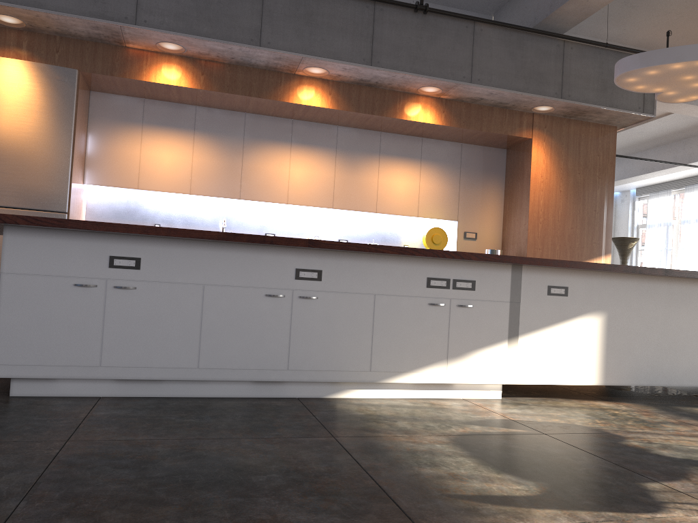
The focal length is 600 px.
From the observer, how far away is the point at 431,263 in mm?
3894

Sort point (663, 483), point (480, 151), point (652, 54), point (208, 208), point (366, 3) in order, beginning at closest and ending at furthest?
point (663, 483) → point (652, 54) → point (366, 3) → point (208, 208) → point (480, 151)

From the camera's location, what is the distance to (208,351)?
3.48 m

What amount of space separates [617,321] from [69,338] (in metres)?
3.55

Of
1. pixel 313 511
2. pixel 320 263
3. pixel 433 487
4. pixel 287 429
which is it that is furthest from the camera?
pixel 320 263

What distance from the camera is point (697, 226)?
14.6m

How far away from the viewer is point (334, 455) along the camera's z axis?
2436 mm

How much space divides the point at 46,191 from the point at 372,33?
315 centimetres

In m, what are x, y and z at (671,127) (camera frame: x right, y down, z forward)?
(5.36, -2.66, 10.92)

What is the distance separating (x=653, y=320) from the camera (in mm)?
4405

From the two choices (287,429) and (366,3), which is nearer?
(287,429)

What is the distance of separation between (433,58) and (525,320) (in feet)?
9.41

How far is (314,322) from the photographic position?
367cm

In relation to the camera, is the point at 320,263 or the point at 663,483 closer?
the point at 663,483

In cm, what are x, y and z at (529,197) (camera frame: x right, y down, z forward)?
(167, -84, 651)

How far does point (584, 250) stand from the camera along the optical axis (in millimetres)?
6700

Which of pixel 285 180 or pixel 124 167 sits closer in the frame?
pixel 124 167

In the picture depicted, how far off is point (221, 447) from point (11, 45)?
14.6 feet

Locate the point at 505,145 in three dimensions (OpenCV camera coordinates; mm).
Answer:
(1489, -1476, 6883)

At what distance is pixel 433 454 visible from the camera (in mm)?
2546

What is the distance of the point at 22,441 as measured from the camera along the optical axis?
238 cm

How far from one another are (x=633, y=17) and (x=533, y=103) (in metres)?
1.87

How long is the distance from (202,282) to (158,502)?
1.82 metres
